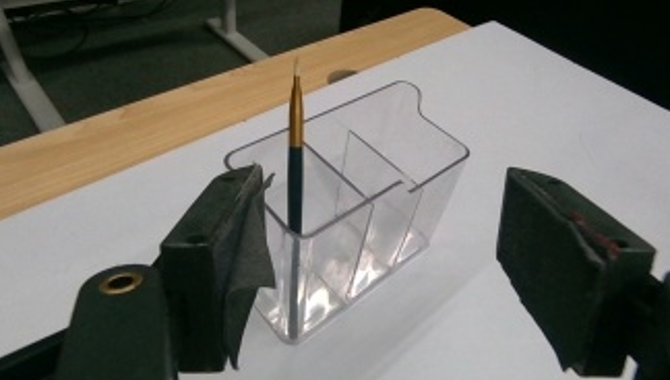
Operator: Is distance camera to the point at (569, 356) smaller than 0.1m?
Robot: yes
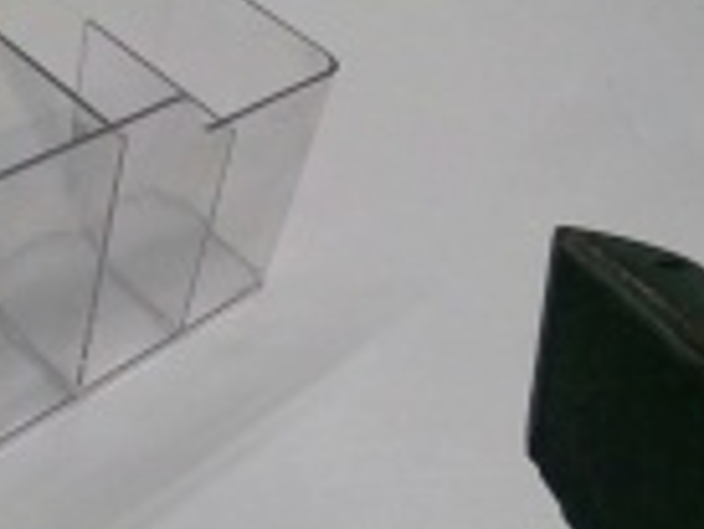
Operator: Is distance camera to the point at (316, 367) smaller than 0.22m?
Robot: no
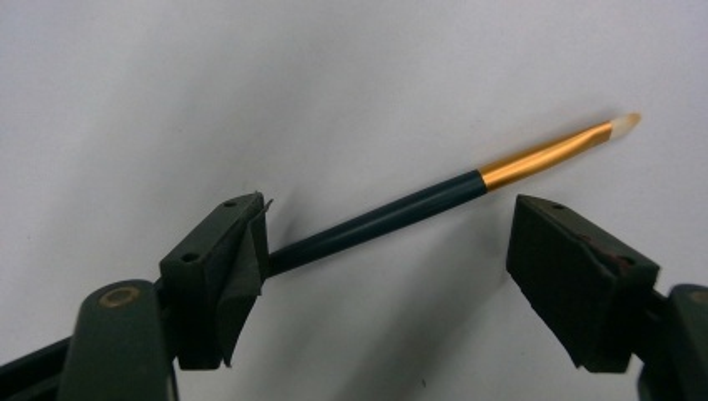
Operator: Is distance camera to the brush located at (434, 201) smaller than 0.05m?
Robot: no
